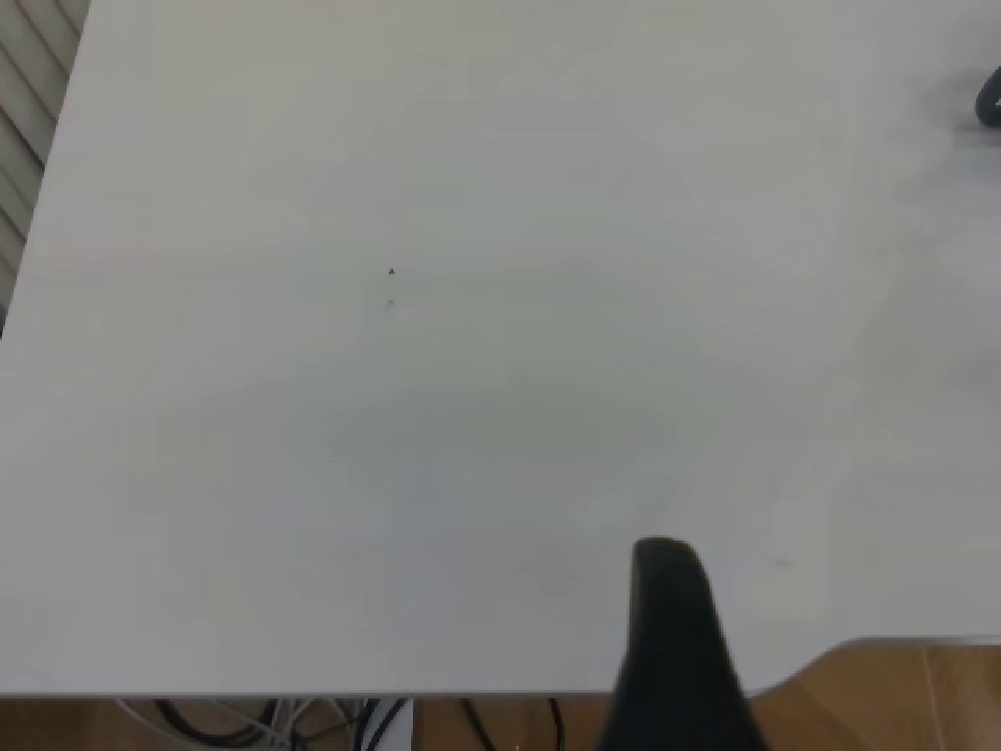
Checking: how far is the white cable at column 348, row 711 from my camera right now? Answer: The depth at the white cable at column 348, row 711 is 134.1 centimeters.
